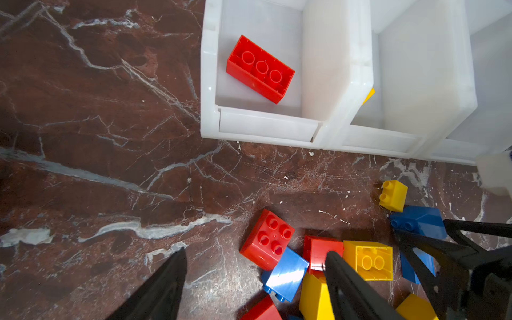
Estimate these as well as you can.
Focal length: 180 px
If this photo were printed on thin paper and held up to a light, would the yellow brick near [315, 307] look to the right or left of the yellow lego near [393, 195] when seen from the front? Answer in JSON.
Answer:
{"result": "left"}
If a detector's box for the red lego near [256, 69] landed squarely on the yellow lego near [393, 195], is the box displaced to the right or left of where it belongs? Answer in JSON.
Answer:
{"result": "right"}
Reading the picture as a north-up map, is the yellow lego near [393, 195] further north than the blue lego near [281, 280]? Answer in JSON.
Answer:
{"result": "yes"}
